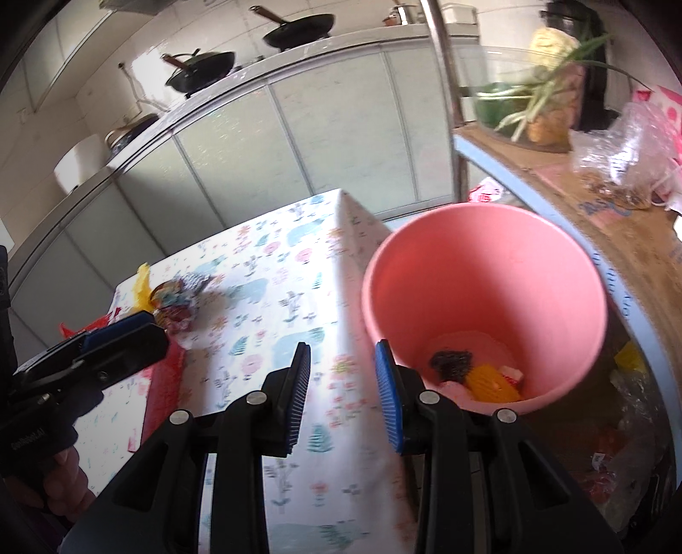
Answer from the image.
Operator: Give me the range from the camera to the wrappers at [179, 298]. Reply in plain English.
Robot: Roughly 257 mm from the viewpoint.
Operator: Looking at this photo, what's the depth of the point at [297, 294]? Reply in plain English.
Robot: Somewhere near 266 mm.
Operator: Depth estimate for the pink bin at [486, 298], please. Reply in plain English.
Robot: That's 332 mm.
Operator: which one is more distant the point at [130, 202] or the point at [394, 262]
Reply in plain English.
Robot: Probably the point at [130, 202].
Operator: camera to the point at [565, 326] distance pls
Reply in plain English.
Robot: Roughly 204 mm from the viewpoint.
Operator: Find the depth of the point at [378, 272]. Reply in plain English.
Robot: About 239 mm from the camera.
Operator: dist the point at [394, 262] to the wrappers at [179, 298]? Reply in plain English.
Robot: About 242 mm apart.
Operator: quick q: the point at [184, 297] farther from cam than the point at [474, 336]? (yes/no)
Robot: No.
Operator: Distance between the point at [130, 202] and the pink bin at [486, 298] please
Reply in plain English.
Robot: They're about 1319 mm apart.
